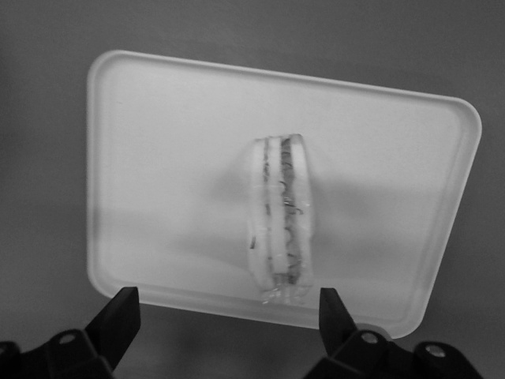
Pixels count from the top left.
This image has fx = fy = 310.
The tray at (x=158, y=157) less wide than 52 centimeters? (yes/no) Yes.
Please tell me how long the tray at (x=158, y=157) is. Estimated 39.0 centimeters.
